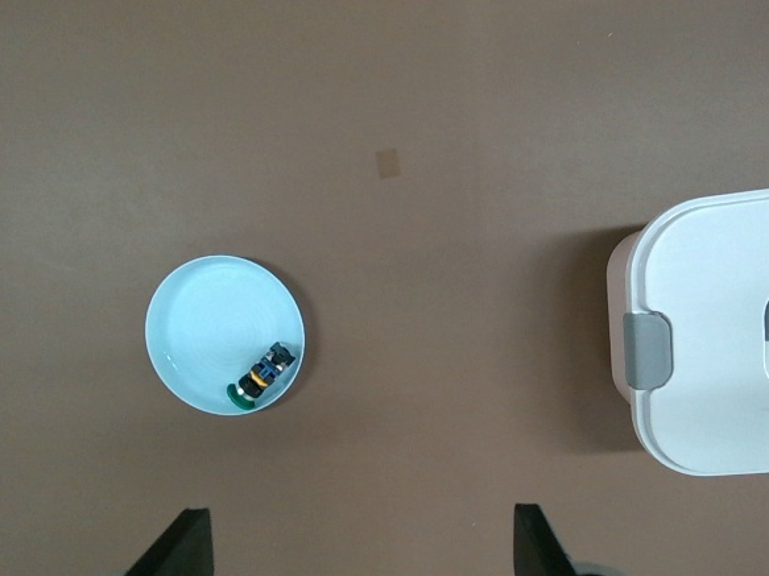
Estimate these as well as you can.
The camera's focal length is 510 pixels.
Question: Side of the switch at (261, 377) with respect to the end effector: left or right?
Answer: Left

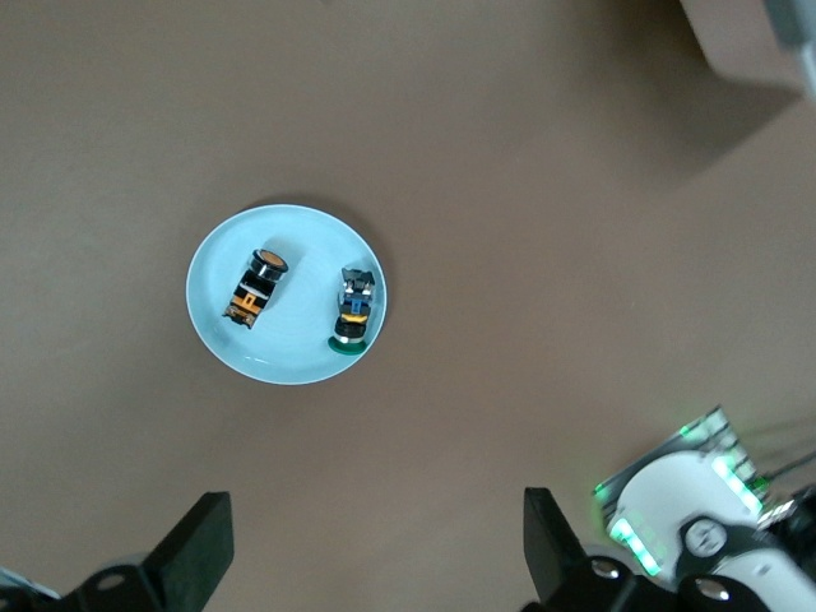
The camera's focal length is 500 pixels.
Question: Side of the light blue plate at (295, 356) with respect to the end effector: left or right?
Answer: Left

